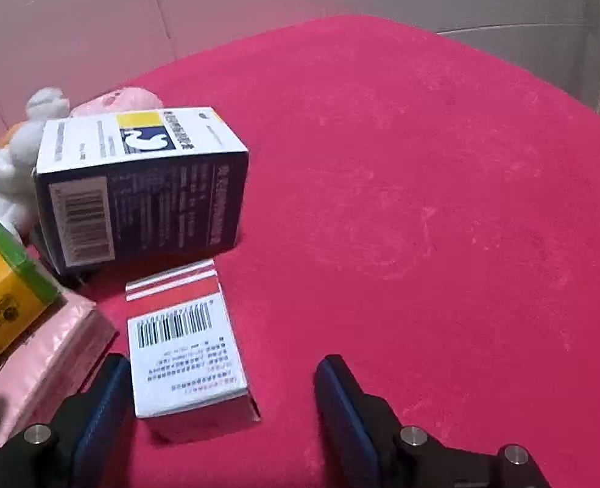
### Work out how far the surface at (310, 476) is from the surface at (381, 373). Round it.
4 centimetres

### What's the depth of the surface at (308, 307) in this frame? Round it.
15 centimetres

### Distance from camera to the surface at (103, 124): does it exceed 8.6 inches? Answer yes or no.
No

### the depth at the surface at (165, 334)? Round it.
10 centimetres

